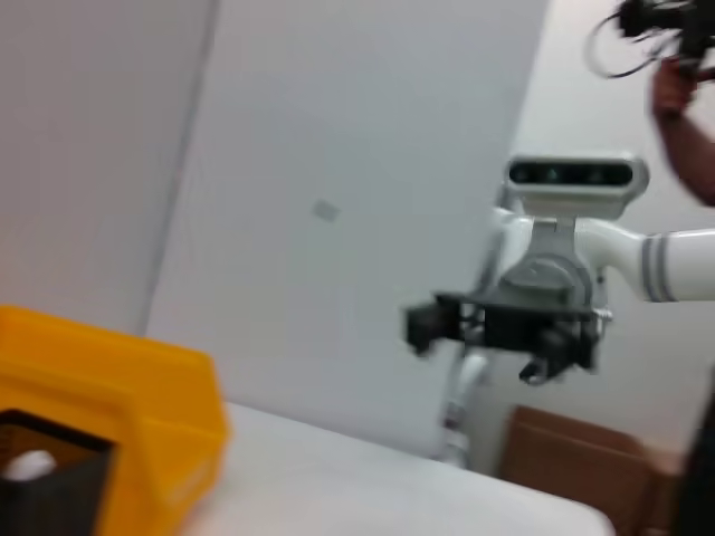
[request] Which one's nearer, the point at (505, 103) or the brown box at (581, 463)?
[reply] the point at (505, 103)
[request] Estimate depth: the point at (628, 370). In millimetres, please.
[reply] 2819 millimetres
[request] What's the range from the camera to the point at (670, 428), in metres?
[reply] 2.814 metres
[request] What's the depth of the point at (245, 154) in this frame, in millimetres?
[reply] 863 millimetres
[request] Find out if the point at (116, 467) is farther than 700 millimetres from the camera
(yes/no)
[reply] no
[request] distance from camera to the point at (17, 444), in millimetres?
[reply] 380 millimetres
